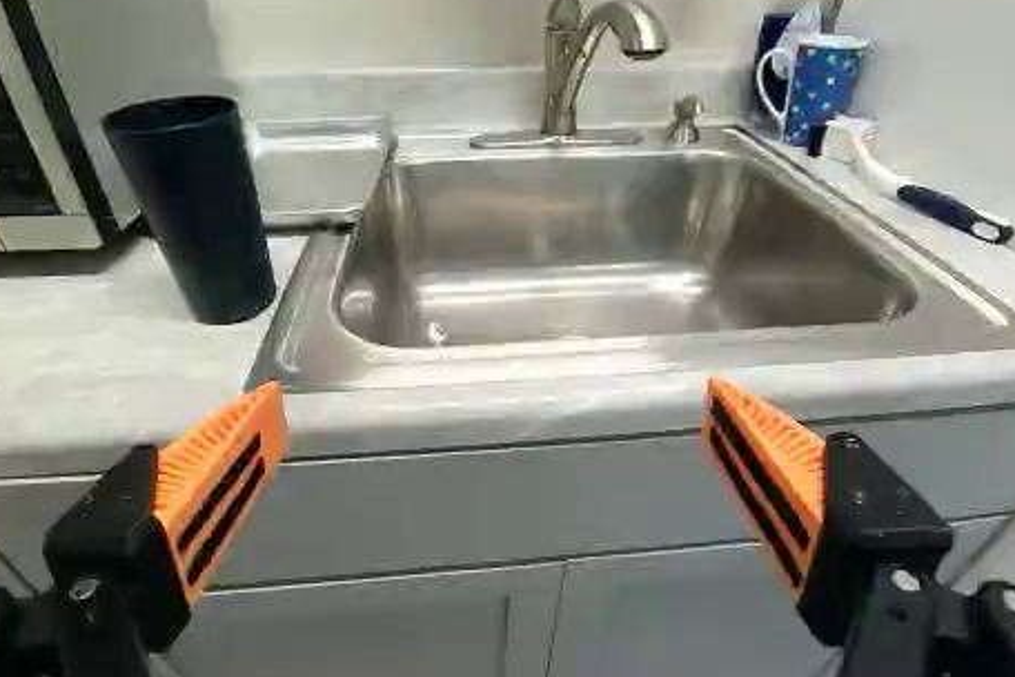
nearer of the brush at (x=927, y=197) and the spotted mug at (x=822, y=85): the brush
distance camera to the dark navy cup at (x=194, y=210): 38.3cm
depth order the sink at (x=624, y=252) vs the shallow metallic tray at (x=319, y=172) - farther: the sink
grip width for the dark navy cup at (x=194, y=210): 8.2cm
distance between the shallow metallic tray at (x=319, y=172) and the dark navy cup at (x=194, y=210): 31.6cm
